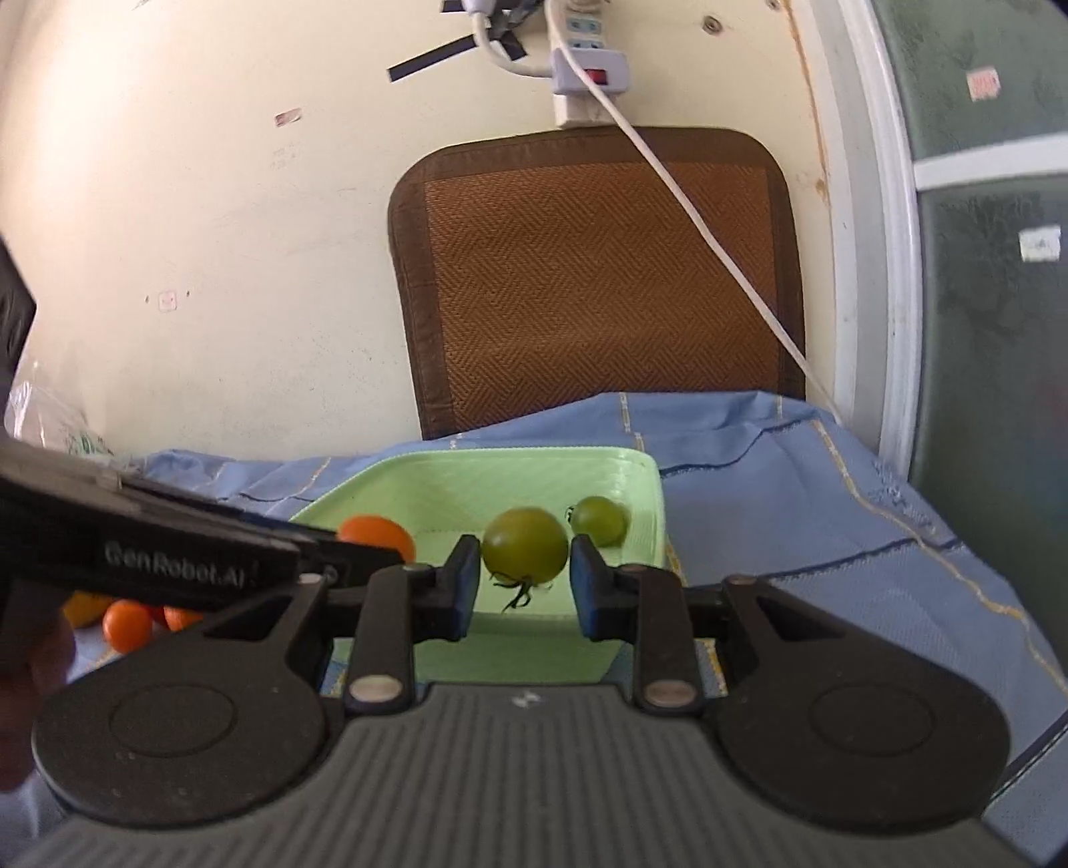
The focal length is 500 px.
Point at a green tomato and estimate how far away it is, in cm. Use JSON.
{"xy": [524, 543], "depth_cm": 13.7}
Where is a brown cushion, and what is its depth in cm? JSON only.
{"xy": [554, 276], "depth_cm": 43.4}
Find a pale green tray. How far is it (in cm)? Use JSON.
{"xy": [442, 495], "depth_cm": 32.0}
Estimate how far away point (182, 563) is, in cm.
8.4
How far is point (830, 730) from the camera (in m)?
0.042
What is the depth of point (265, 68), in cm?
39.9
